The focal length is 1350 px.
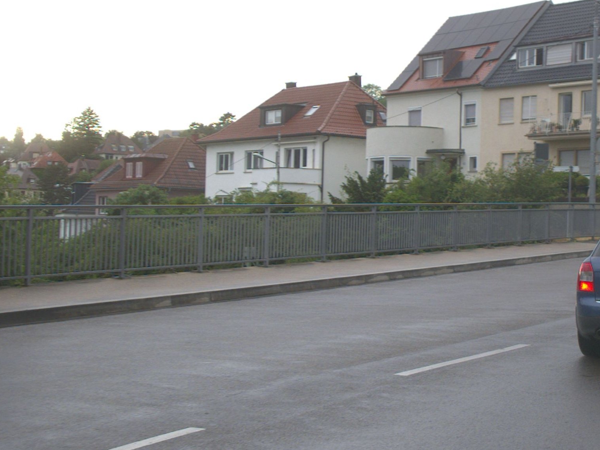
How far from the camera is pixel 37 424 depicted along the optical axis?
9057 mm

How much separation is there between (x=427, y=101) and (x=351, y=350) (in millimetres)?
65363

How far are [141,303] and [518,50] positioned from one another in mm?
58429

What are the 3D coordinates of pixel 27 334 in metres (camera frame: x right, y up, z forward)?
(-3.05, -1.22, 15.15)

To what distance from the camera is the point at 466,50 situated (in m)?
77.1

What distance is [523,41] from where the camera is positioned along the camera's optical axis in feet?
244

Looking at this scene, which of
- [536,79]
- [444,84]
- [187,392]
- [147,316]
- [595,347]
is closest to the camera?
[187,392]

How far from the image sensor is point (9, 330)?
15506mm

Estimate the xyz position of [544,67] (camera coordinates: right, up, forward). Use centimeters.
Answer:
(1295, 831, 7112)

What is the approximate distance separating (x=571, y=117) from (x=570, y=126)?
1.66 metres

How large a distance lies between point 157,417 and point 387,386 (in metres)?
2.31

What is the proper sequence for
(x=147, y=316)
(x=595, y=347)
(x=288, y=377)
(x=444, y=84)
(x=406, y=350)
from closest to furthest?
1. (x=288, y=377)
2. (x=595, y=347)
3. (x=406, y=350)
4. (x=147, y=316)
5. (x=444, y=84)

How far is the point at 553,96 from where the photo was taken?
229 feet

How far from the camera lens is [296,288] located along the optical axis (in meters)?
22.0

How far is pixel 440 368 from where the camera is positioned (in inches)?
467

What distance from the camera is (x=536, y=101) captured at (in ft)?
232

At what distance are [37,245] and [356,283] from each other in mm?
6084

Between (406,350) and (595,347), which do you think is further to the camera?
(406,350)

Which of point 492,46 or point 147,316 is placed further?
point 492,46

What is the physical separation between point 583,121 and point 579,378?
56.6 metres

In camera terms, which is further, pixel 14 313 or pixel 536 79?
pixel 536 79

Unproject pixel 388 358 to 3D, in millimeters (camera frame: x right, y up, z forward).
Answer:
(829, -1245, 12673)

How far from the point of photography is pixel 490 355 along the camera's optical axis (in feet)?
42.4
